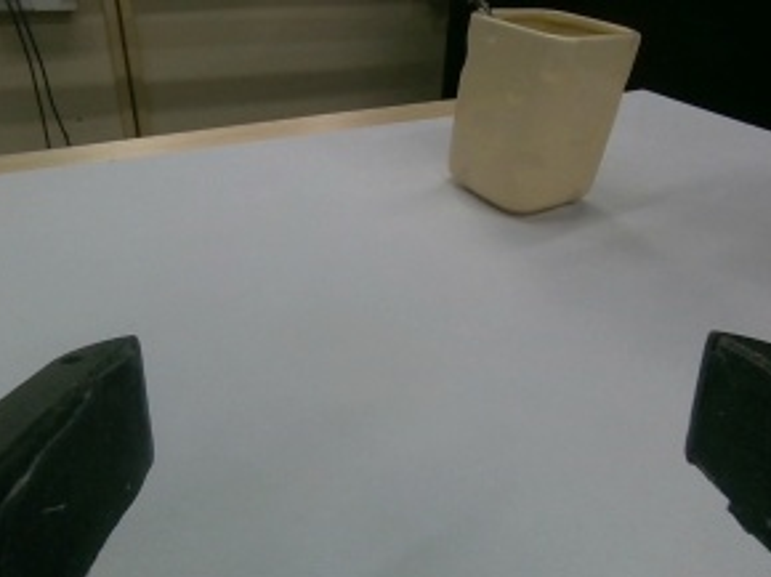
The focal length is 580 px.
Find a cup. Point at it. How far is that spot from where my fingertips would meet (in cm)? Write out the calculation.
Where the fingertips would meet: pixel (411, 357), depth ≈ 11.4 cm
Cup: pixel (546, 67), depth ≈ 31.7 cm
Forward = object depth − fingertip depth = 31.7 − 11.4 = 20.3 cm
Right of the fingertips ≈ 9.2 cm
Down from the fingertips ≈ -14.7 cm
Total distance = √(forward² + right² + down²) = √(20.3² + 9.2² + (-14.7)²) = 26.7 cm
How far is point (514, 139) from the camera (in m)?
0.34
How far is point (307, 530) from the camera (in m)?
0.18
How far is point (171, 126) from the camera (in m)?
1.50
